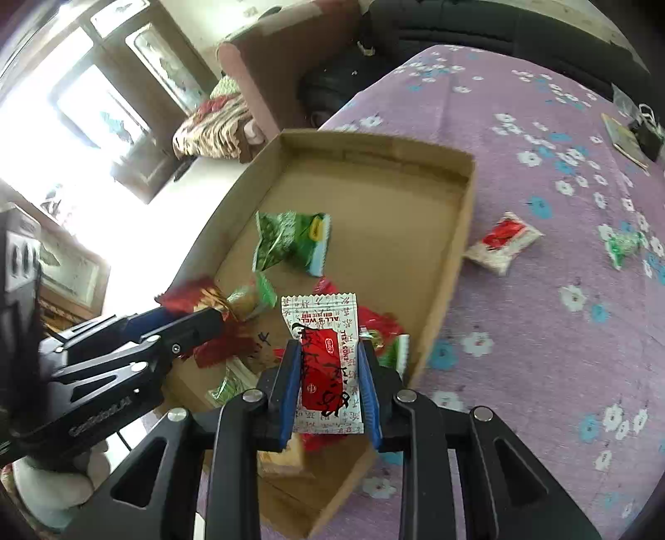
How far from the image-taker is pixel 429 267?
0.176m

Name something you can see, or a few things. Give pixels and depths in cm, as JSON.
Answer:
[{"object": "white sachet", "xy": [324, 357], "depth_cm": 11.6}]

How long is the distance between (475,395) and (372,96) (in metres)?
0.373

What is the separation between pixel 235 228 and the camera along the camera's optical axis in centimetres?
23.8

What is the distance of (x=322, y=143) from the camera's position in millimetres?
232

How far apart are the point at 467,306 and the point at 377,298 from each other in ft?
0.213

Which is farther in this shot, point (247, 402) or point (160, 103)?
point (160, 103)

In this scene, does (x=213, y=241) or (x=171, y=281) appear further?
(x=213, y=241)

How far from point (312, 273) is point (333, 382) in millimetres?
97

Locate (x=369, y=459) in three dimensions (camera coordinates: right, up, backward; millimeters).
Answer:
(21, -93, -109)

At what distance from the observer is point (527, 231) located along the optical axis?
0.146 metres

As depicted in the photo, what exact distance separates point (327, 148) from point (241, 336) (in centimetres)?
19.4

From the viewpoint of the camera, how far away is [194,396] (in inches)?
7.36

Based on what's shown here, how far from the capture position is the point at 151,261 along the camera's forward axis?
64.47 inches

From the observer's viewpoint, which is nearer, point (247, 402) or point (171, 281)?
point (247, 402)

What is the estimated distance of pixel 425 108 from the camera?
0.820ft

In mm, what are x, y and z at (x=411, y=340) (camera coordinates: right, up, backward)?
(54, -39, -160)

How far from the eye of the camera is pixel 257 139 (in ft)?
4.125
